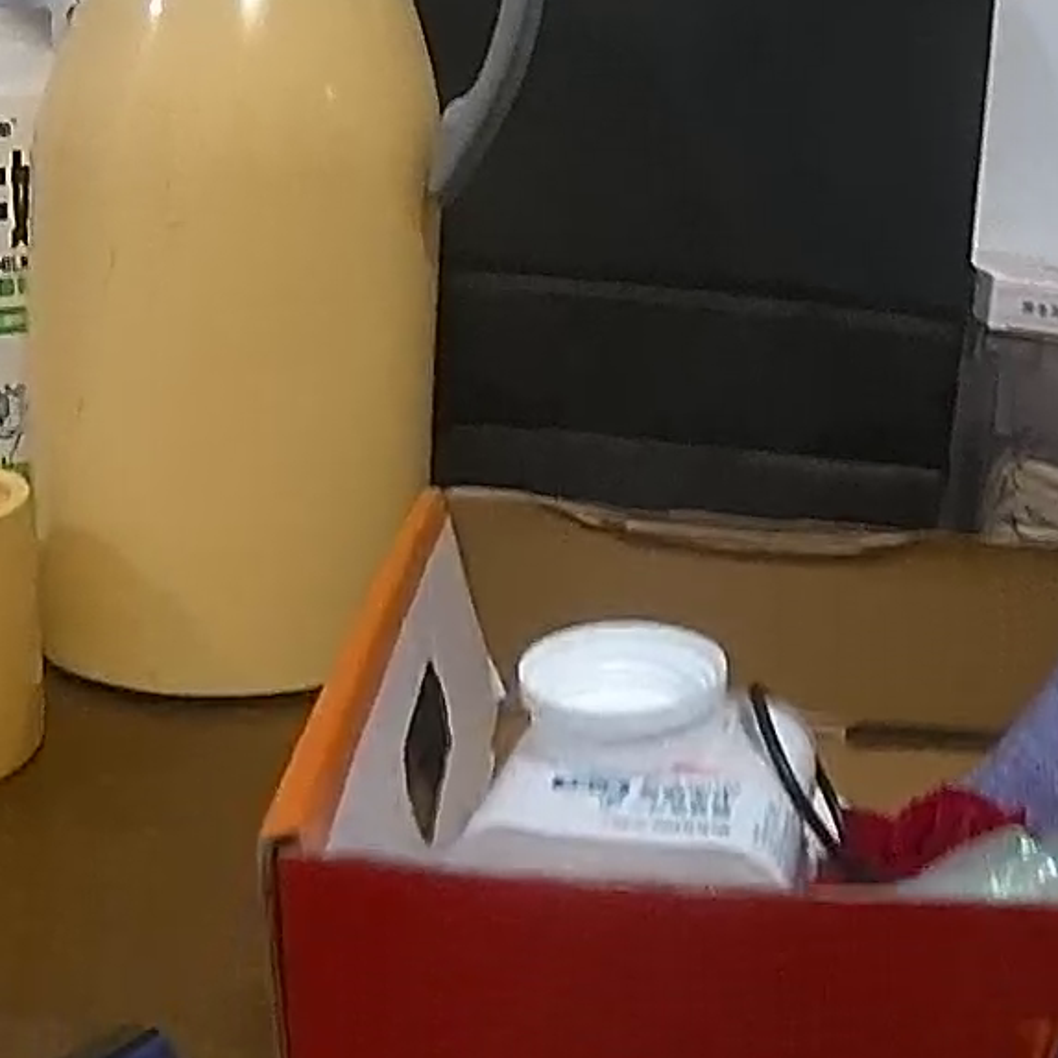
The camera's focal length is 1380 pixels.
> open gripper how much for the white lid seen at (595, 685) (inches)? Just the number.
1.6
